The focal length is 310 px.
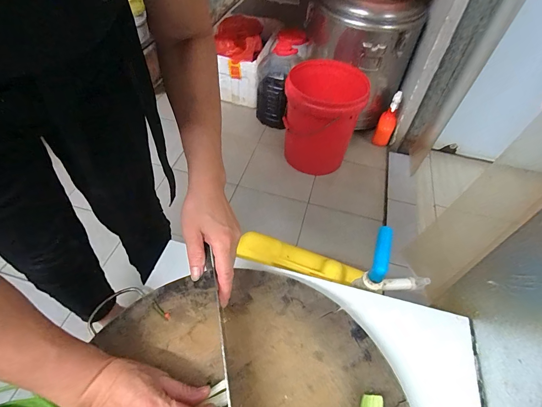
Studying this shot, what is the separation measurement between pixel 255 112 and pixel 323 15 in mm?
532

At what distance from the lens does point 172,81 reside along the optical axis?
0.414 m

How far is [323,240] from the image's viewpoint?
1.199m

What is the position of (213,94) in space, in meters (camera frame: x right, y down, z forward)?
(-0.076, -0.143, 0.413)

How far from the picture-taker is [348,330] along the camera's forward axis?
0.421 metres

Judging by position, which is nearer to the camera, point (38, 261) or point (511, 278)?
point (511, 278)

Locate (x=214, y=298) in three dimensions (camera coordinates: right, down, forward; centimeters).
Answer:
(-7.9, 13.2, 43.9)

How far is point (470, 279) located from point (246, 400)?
1.304 ft

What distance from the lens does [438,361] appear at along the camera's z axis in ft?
1.531

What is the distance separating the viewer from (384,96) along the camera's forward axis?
149.6cm

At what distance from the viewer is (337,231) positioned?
121.5cm

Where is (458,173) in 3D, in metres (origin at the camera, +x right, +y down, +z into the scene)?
(0.903, -0.147, 1.517)

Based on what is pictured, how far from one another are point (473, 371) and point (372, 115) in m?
1.325

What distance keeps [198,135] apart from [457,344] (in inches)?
18.84

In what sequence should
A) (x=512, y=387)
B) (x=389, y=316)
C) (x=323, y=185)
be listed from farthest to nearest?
1. (x=323, y=185)
2. (x=389, y=316)
3. (x=512, y=387)

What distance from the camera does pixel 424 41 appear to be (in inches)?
52.87

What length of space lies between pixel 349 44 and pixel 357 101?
0.302 meters

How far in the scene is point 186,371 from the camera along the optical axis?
381mm

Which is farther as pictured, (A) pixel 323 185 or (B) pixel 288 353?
(A) pixel 323 185

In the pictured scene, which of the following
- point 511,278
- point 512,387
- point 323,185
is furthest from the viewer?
point 323,185

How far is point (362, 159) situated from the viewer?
1.559 m

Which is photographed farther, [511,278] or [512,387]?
[511,278]

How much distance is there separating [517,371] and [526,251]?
14.9cm
